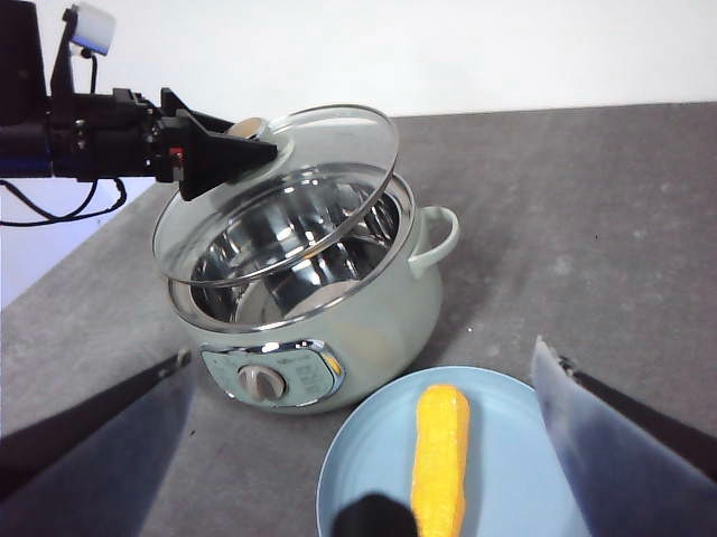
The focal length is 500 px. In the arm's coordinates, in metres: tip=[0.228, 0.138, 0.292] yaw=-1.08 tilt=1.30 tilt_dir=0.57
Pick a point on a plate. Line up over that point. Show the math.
Plate: pixel (519, 495)
Spot straight below the gripper: below the image
Gap right in the image ~ 0.048 m
Gap up in the image ~ 0.099 m
Image right, in the arm's axes = (cos(yaw), sin(yaw)) = (cos(-1.08), sin(-1.08)) = (0.471, -0.882)
Image up, in the arm's axes = (-sin(yaw), cos(yaw)) = (0.882, 0.471)
Move = gap right * image right + gap up * image up = 0.048 * (0.471, -0.882) + 0.099 * (0.882, 0.471) = (0.110, 0.004) m
New position = tip + move = (0.228, 0.138) + (0.110, 0.004) = (0.338, 0.142) m
Length of the move = sqrt(0.110**2 + 0.004**2) = 0.110 m
Lined up to begin with (within 0.02 m)? 0.110 >= 0.02, so no
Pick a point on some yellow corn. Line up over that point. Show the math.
Yellow corn: pixel (441, 411)
Spot straight below the gripper: below the image
Gap right in the image ~ 0.004 m
Gap up in the image ~ 0.151 m
Image right, in the arm's axes = (cos(yaw), sin(yaw)) = (cos(-1.08), sin(-1.08)) = (0.471, -0.882)
Image up, in the arm's axes = (-sin(yaw), cos(yaw)) = (0.882, 0.471)
Move = gap right * image right + gap up * image up = 0.004 * (0.471, -0.882) + 0.151 * (0.882, 0.471) = (0.135, 0.068) m
New position = tip + move = (0.228, 0.138) + (0.135, 0.068) = (0.363, 0.206) m
Length of the move = sqrt(0.135**2 + 0.068**2) = 0.151 m
Lined up to begin with (within 0.02 m)? 0.151 >= 0.02, so no
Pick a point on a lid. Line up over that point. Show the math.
Lid: pixel (285, 209)
Spot straight below the gripper: below the image
Gap right in the image ~ -0.132 m
Gap up in the image ~ 0.385 m
Image right, in the arm's axes = (cos(yaw), sin(yaw)) = (cos(-1.08), sin(-1.08)) = (0.471, -0.882)
Image up, in the arm's axes = (-sin(yaw), cos(yaw)) = (0.882, 0.471)
Move = gap right * image right + gap up * image up = -0.132 * (0.471, -0.882) + 0.385 * (0.882, 0.471) = (0.277, 0.298) m
New position = tip + move = (0.228, 0.138) + (0.277, 0.298) = (0.505, 0.436) m
Length of the move = sqrt(0.277**2 + 0.298**2) = 0.407 m
Lined up to begin with (within 0.02 m)? 0.407 >= 0.02, so no
